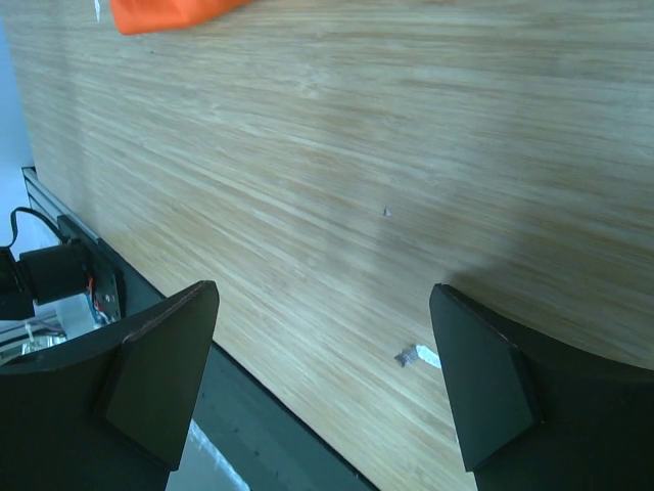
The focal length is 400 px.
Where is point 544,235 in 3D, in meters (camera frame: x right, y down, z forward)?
(0.065, -0.003, 0.121)

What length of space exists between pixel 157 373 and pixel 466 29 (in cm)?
13.2

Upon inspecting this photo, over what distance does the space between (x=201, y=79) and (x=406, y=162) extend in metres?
0.145

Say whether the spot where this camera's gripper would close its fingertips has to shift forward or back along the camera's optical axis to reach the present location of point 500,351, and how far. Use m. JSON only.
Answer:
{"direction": "back", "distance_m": 0.058}

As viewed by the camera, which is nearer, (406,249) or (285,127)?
(406,249)

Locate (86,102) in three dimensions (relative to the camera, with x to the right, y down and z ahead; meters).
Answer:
(-0.228, -0.134, 0.373)

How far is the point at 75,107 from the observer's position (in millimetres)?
401

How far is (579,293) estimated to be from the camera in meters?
0.117

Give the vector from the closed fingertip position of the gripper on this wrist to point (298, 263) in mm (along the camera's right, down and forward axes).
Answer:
(-12, -9, 57)

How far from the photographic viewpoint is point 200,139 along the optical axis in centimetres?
24.5

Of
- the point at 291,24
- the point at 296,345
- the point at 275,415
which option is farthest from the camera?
the point at 275,415

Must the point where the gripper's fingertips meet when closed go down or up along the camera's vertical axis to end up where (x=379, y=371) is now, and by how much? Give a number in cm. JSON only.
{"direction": "down", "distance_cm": 4.1}

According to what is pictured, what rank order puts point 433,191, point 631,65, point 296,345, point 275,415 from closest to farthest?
point 631,65 < point 433,191 < point 296,345 < point 275,415

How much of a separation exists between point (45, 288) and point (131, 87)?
0.872 ft

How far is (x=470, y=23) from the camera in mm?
120

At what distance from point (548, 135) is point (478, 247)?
0.041 metres

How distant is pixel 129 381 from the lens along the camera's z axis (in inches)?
3.39

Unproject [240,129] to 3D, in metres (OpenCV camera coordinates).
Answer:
(-0.047, -0.062, 0.214)

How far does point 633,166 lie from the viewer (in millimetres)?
102

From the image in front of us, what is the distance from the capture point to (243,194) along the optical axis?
0.227 metres

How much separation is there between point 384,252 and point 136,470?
0.112 m

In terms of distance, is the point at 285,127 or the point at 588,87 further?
the point at 285,127

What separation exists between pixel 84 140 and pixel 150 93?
179 millimetres

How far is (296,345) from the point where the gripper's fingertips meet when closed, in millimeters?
87

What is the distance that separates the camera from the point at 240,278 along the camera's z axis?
0.828 ft

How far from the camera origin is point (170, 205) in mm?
299

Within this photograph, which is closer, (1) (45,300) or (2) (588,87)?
(2) (588,87)
